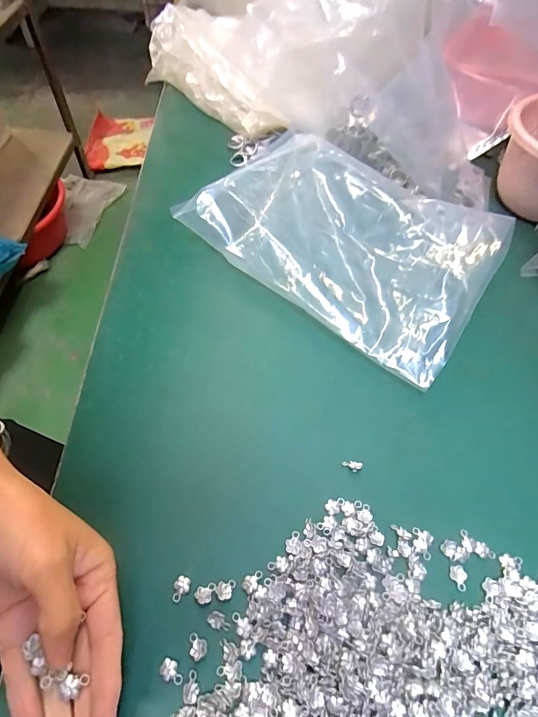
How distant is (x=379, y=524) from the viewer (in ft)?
0.93

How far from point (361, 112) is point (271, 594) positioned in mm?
542

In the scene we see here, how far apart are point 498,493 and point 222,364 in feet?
0.78

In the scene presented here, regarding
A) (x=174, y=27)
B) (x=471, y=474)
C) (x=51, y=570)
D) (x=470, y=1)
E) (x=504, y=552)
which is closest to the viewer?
(x=51, y=570)

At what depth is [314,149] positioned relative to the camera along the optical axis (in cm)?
47.1

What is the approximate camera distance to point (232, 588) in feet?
0.83

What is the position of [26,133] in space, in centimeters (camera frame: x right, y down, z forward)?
(-87.7, -80.7, 146.0)

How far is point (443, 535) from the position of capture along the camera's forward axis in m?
0.28

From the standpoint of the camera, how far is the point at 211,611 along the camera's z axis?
0.808 ft

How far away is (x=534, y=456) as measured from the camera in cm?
32.5

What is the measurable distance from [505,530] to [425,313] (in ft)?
0.57

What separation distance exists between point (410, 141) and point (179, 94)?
0.35 metres

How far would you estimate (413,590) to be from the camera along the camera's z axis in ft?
0.86

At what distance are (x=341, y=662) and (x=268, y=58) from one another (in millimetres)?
707

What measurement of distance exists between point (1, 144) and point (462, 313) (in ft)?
5.29

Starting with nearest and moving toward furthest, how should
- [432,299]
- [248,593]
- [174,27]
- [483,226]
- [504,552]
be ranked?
[248,593], [504,552], [432,299], [483,226], [174,27]

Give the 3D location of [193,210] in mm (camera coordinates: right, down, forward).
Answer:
(-74, -143, 399)

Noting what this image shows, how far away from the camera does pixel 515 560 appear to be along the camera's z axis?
0.28 metres

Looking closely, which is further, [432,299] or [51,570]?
[432,299]

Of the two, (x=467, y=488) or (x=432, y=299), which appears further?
(x=432, y=299)

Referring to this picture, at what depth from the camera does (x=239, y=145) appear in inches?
21.26

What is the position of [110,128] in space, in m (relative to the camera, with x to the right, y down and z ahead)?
(-0.730, -1.046, 1.870)

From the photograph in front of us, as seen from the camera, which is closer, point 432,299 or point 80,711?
point 80,711
